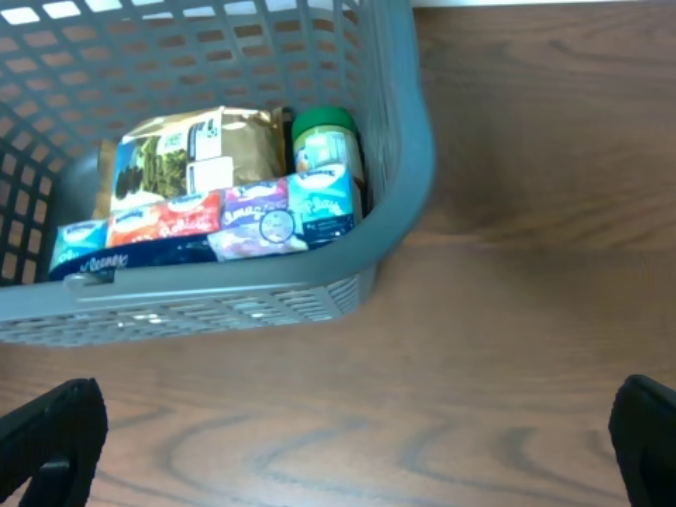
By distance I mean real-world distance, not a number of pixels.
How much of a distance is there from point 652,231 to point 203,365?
0.494 m

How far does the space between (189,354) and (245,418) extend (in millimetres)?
93

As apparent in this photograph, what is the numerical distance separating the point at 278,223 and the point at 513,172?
0.303m

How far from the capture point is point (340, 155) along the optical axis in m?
0.431

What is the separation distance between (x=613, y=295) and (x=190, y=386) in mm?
442

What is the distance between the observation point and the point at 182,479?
0.448 metres

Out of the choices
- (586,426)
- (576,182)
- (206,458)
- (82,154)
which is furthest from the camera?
(82,154)

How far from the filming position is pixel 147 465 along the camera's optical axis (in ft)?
1.504

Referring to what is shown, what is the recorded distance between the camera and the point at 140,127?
48.3 cm

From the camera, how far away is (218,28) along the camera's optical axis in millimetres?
406

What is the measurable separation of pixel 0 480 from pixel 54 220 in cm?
52.7

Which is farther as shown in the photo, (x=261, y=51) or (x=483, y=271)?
(x=483, y=271)

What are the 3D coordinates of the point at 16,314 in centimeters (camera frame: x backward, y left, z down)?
(-22.2, 15.1, 2.9)

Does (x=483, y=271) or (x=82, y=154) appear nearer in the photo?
(x=483, y=271)

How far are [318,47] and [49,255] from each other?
358 mm

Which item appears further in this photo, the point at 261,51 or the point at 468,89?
the point at 468,89

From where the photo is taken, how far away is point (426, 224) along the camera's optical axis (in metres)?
0.502

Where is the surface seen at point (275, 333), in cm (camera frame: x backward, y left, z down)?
(-48.5, 6.5, 8.3)

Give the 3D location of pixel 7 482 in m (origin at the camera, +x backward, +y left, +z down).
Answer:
(-0.073, 0.051, 0.035)

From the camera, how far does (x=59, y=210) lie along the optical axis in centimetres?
52.8

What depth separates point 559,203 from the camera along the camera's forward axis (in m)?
0.488

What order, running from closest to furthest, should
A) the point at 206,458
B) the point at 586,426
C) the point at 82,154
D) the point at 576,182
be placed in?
the point at 586,426
the point at 206,458
the point at 576,182
the point at 82,154

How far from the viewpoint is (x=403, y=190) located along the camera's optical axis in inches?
8.13
